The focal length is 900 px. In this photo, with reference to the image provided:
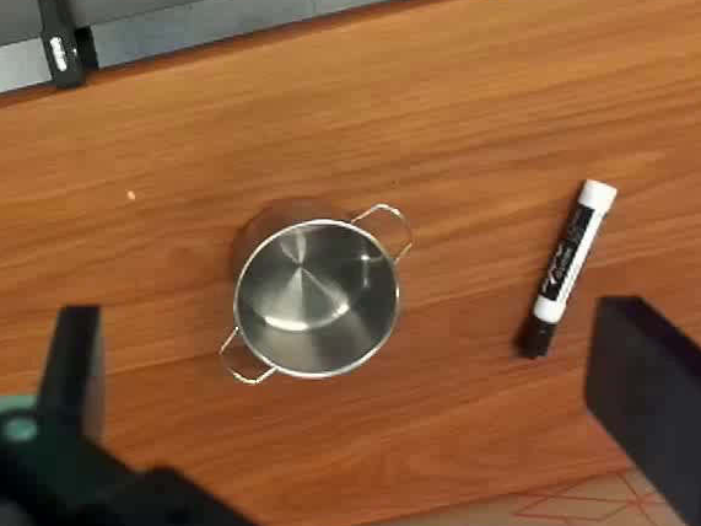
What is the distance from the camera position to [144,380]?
1.934ft

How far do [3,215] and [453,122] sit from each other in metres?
0.290

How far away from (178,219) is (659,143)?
30.8 centimetres

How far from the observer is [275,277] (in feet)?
1.890

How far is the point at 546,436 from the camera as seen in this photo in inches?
25.72

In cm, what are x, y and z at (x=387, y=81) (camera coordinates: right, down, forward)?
(2.2, -11.2, 56.6)

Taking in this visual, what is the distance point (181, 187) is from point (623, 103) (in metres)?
0.281

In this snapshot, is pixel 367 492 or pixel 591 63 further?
pixel 367 492

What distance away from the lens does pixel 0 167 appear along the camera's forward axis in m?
0.536

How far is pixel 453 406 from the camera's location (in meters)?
0.634

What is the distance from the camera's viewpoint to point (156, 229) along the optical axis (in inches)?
22.22

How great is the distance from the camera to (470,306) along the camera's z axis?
617 millimetres

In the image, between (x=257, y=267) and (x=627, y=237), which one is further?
(x=627, y=237)

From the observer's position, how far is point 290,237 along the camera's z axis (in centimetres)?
57.2

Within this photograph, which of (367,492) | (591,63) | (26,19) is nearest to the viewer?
(26,19)

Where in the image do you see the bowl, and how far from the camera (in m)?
(317, 296), 0.584 m

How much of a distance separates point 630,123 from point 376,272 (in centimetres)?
18.6

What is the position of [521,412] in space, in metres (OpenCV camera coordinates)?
(0.113, 0.101, 0.645)

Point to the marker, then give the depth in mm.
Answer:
(569,266), 615 mm
